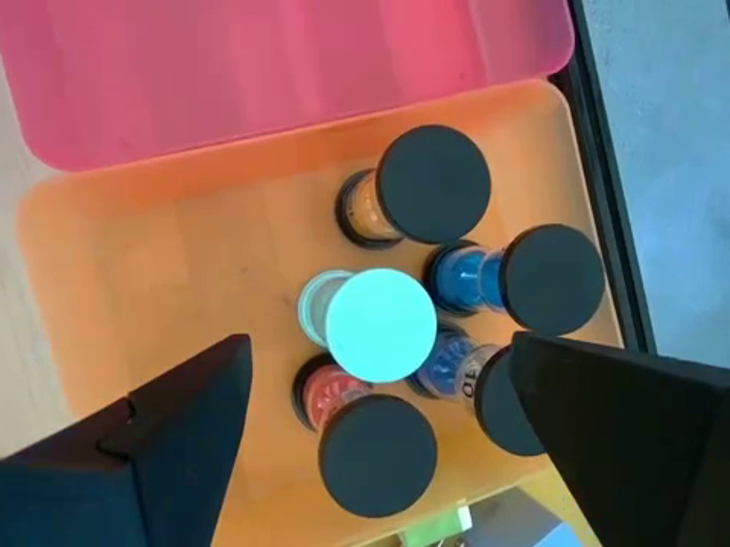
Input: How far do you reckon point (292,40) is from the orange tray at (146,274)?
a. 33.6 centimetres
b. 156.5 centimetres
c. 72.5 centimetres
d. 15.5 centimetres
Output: d.
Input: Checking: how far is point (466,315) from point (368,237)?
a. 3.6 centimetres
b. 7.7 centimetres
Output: b.
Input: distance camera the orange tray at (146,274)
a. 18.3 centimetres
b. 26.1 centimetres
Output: b.
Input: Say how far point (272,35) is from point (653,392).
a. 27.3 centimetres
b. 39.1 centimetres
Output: a.
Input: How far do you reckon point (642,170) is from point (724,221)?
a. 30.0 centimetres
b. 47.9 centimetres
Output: a.
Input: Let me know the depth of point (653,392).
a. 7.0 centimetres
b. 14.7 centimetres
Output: a.
